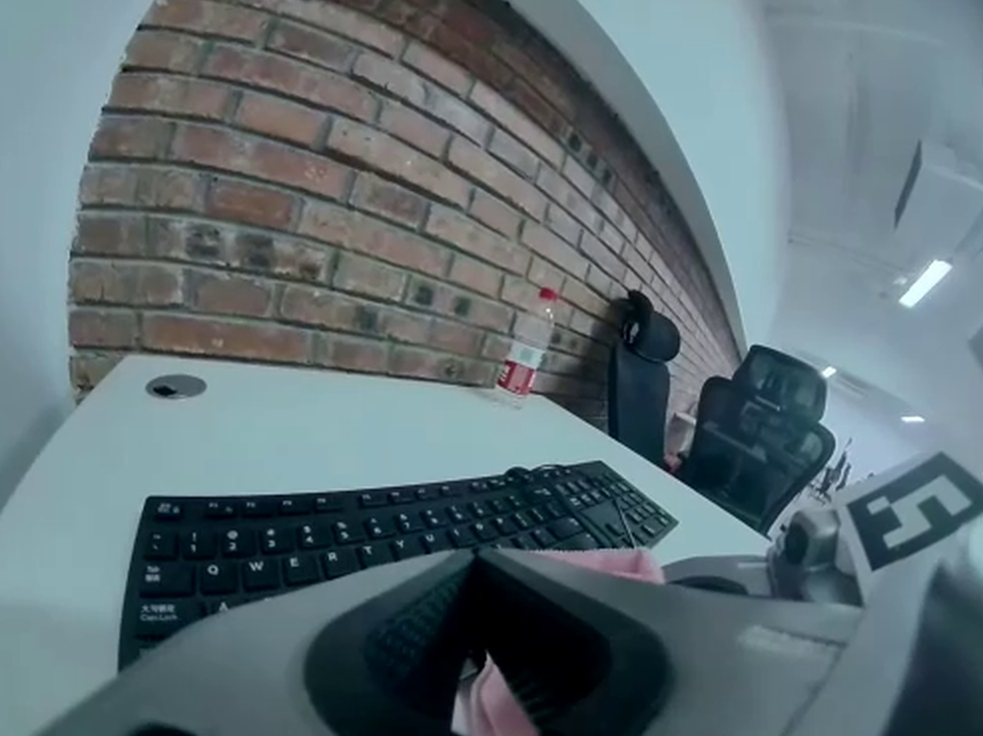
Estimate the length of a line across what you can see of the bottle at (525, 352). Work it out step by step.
True size ≈ 21.5 cm
Edge pixels: (508, 403), (547, 288)
Apparent size = √((547 - 508)² + (403 - 288)²) = 121 px
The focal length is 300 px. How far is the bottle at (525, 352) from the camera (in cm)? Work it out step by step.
Depth = focal length · true size / apparent size = 300 · 21.5 / 121 = 53.3 cm
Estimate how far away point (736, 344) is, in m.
1.970
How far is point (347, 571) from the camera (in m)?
0.132
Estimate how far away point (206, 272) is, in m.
0.288
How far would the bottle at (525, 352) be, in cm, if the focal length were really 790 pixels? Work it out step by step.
Depth = focal length · true size / apparent size = 790 · 21.5 / 121 = 140.4 cm
